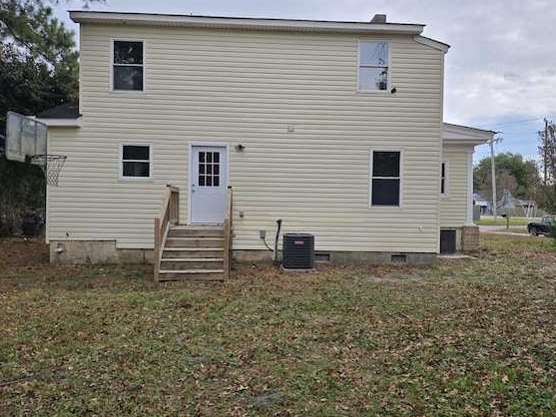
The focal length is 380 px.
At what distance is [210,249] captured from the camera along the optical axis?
25.6 feet

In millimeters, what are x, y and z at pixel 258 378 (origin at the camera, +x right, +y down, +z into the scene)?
(-183, 1543, 3423)

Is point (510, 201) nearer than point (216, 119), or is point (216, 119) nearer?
point (216, 119)

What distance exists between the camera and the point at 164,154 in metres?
9.10

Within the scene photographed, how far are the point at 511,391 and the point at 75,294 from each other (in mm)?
6028

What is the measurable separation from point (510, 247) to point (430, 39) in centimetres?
833

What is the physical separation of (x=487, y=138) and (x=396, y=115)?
442 cm

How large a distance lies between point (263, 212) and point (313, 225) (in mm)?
1319

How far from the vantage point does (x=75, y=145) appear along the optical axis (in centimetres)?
885

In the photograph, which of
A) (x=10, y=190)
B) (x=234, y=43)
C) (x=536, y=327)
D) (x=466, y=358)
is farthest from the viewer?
(x=10, y=190)

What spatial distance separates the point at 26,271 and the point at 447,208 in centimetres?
1172

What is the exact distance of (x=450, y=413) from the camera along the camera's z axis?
2.92m

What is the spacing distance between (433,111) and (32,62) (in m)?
12.6

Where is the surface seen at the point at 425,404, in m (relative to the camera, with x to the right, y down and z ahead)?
(1.17, 1.56, 3.04)

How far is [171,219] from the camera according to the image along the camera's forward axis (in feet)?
28.2

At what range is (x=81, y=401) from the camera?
2.97 meters

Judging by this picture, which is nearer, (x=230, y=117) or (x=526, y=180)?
(x=230, y=117)

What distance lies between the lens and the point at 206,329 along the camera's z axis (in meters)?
4.63

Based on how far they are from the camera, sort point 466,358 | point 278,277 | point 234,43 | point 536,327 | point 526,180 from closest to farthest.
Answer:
point 466,358 < point 536,327 < point 278,277 < point 234,43 < point 526,180

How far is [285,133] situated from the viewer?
9390mm

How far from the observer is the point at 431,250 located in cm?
975

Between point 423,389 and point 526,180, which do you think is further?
point 526,180

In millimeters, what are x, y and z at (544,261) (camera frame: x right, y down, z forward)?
(7023, 1410, 10255)
